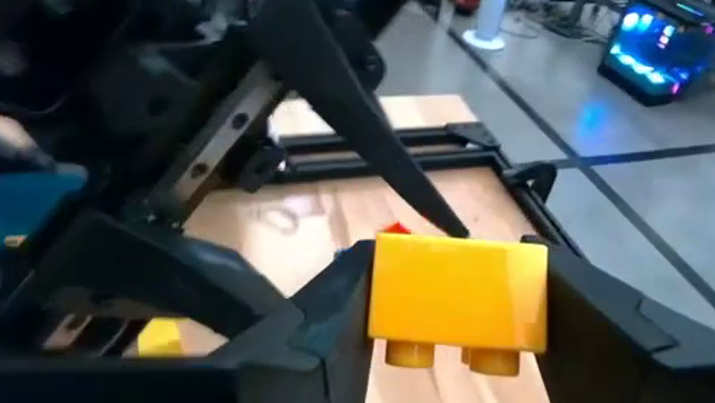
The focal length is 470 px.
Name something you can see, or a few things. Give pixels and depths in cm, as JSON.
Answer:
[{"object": "short yellow-orange block", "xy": [458, 290], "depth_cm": 8.7}]

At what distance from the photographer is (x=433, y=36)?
334.4 cm

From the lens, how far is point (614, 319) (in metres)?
0.066

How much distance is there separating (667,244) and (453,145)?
167.3cm

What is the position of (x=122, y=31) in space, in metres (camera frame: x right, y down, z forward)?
(-0.064, -0.047, 0.133)

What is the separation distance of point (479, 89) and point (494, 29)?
832 millimetres

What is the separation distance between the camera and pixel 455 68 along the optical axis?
296.9 centimetres

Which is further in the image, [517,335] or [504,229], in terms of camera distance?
[504,229]

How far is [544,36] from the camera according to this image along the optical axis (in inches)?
140.42

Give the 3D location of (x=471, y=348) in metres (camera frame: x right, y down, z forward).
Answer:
(0.021, 0.027, 0.087)

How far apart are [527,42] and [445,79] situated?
105.7cm

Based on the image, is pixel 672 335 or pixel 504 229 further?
pixel 504 229

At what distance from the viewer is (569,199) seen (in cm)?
201.7

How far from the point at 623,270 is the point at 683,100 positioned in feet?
6.414

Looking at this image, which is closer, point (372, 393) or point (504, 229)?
point (372, 393)

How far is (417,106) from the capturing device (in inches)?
29.39

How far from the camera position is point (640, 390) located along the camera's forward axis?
0.059 metres

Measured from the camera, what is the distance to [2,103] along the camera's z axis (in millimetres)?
122
